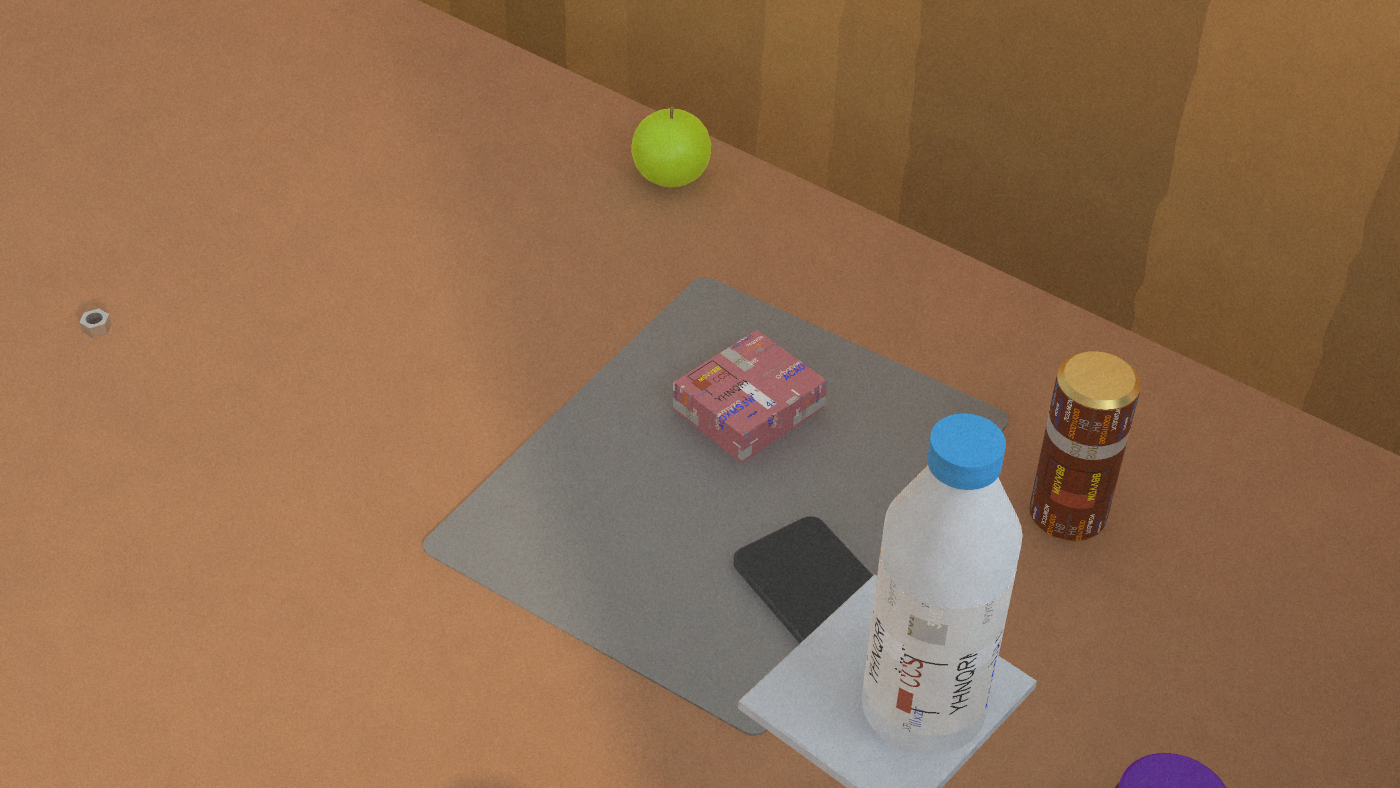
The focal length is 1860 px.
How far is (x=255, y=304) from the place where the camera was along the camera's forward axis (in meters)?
1.42

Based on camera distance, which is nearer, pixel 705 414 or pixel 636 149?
pixel 705 414

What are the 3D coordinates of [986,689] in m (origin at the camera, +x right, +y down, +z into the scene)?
(0.127, 0.131, 0.828)

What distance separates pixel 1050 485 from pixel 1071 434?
0.05m

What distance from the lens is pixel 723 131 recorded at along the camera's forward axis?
5.982 feet

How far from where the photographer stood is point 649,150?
4.902 feet

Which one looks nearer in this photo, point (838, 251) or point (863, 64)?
point (838, 251)

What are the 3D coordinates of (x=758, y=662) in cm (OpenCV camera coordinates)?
(3.7, 17.1, 118.4)

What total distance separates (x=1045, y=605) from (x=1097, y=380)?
0.509ft

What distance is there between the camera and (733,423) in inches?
50.99

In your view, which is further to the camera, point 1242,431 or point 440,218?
point 440,218

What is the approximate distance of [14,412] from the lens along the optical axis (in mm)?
1335

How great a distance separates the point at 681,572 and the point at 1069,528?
26.2 centimetres

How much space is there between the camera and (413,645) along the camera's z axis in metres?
1.19

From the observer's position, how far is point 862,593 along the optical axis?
0.91 meters

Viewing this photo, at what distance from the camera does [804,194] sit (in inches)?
60.18

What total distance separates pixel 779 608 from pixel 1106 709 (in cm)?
21.5
